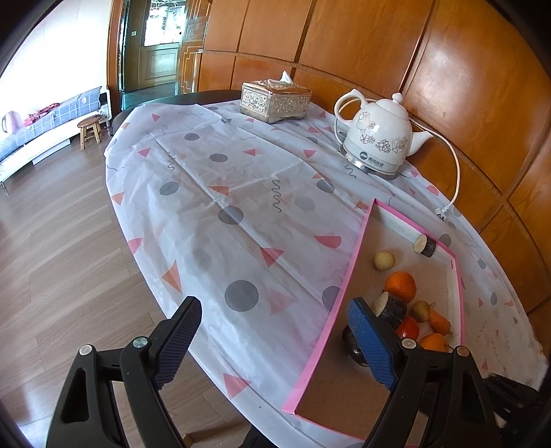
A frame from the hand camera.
the tomato @ (408,327) ↔ the carrot @ (439,320) distance ... 7 cm.
the patterned tissue box @ (275,100) ↔ the patterned cloth @ (224,206) distance ... 36 cm.
pixel (153,83) ↔ the pink-rimmed box lid @ (347,279) distance ... 434 cm.
pixel (206,387) ↔ the white floral kettle @ (380,141) distance ... 81 cm.
pixel (217,197) ↔ pixel (430,292) distance ... 32 cm.
pixel (200,105) ↔ pixel (215,253) distance ... 53 cm.
the white floral kettle @ (380,141) distance from lens ... 36 cm.
depth reading for the patterned cloth @ (224,206) ... 26 cm.
